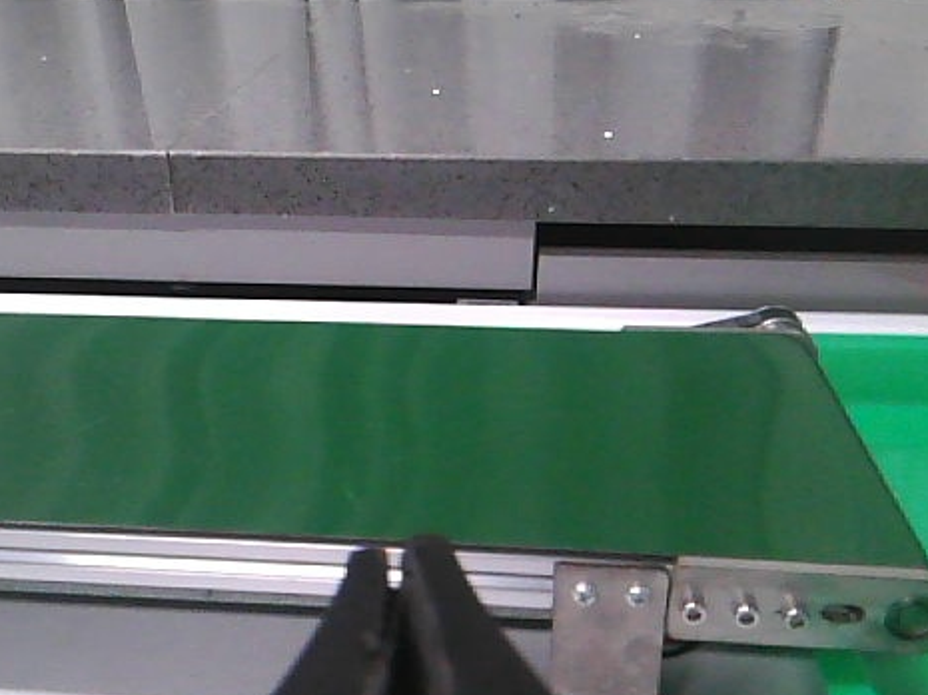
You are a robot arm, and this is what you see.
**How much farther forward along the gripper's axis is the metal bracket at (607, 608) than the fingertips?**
14.4 centimeters

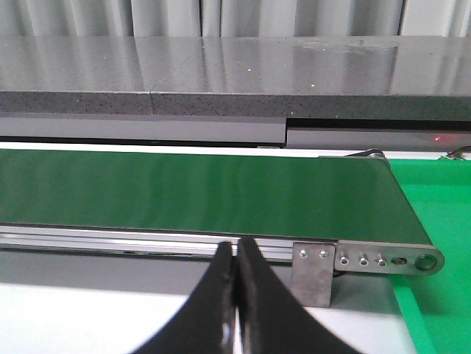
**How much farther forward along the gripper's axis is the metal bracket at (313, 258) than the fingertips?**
14.5 centimeters

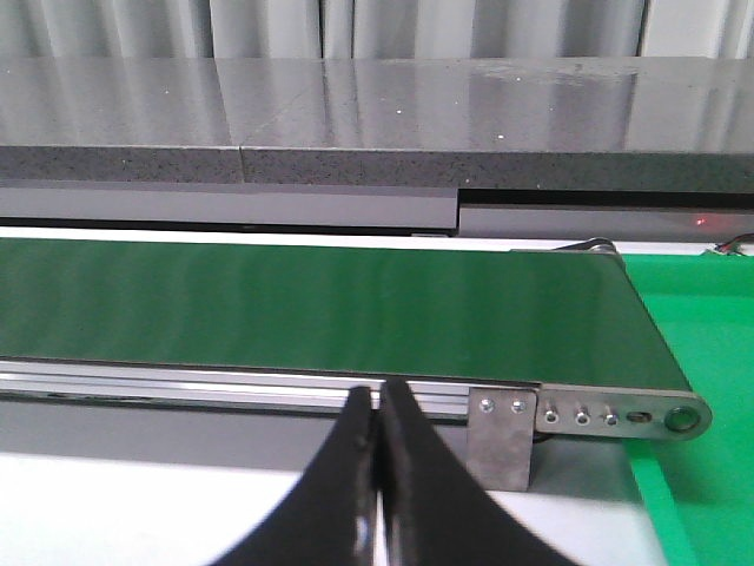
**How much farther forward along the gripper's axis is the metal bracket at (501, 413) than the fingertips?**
14.5 centimeters

